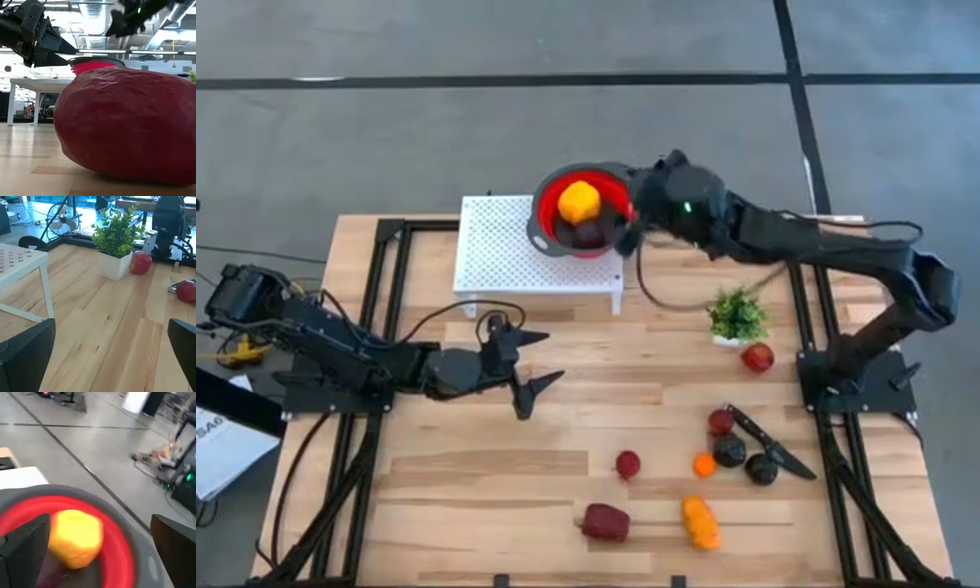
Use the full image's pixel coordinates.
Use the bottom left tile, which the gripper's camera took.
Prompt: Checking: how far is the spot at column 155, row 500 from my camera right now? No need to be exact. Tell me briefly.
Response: Its depth is about 8 feet.

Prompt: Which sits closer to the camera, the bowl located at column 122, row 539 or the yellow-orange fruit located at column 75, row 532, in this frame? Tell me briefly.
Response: Should be the yellow-orange fruit.

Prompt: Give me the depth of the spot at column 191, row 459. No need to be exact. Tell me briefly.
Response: 9 feet, roughly.

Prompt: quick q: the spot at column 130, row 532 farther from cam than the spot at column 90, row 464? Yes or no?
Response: No.

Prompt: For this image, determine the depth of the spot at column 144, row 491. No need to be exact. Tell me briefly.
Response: 8 feet from the camera.

